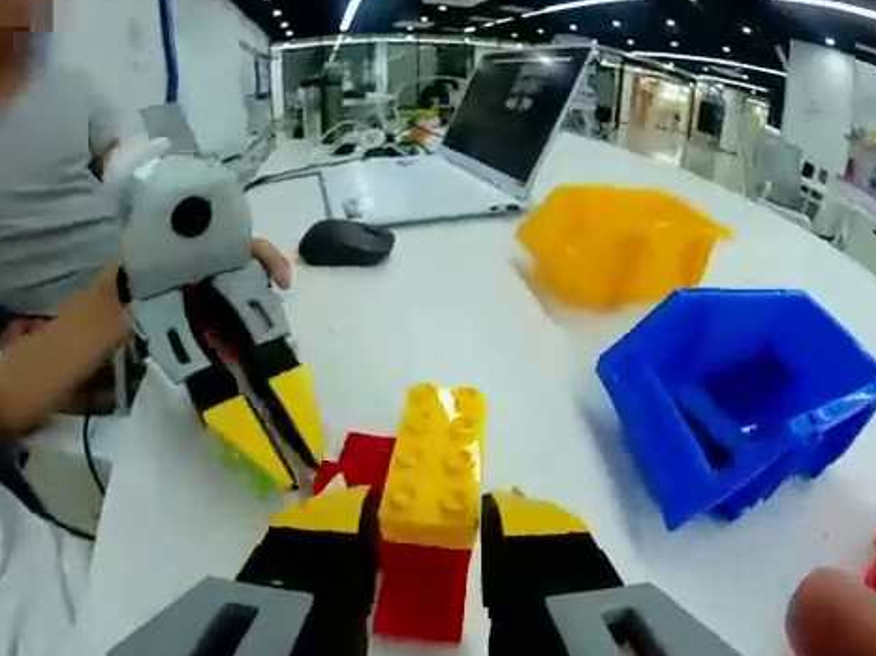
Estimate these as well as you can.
Operator: Which direction, left or right, is a sideways-moving arm going if it passes over the open laptop before the mouse?
Robot: Left
Operator: In the image, which direction should the mouse be nudged to increase its distance from the open laptop, right or left?
Robot: Left
Operator: If a banner gradually covered the image from the top down, which of the yellow block at (438,457) or the mouse would be hidden first?
Robot: The mouse
